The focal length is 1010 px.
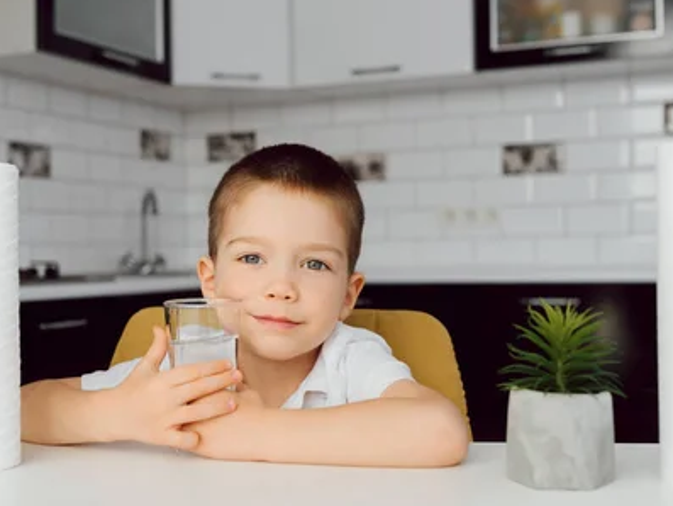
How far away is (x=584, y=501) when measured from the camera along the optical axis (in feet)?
2.45

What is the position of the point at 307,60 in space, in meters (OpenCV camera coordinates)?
(-0.11, -0.72, 3.74)

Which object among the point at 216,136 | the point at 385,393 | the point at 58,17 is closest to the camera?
the point at 385,393

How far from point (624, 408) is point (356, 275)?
1.86 metres

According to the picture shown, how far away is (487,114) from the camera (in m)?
3.84

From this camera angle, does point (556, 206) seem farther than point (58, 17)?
Yes

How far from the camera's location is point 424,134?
12.9 feet

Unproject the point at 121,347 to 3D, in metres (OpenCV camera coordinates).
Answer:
(-0.34, 0.15, 1.58)

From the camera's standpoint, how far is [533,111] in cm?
379

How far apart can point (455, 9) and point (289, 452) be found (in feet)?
9.46

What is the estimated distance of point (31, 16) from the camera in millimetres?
2929

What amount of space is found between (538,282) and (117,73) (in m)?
1.52

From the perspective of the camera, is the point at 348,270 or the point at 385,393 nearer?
the point at 385,393

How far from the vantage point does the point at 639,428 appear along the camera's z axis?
301 centimetres

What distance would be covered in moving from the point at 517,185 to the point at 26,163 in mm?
1783

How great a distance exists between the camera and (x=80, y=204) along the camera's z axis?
11.9ft

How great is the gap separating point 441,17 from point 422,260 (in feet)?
3.09

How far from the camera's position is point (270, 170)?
1346 millimetres

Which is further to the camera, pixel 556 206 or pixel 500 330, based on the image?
pixel 556 206

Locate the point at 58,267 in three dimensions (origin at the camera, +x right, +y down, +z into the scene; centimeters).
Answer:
(-92, 5, 330)

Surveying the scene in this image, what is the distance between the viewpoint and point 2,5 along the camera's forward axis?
2966 mm

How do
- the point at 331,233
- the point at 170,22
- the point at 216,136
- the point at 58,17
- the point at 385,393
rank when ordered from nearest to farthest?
the point at 385,393, the point at 331,233, the point at 58,17, the point at 170,22, the point at 216,136

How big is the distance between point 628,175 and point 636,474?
299cm
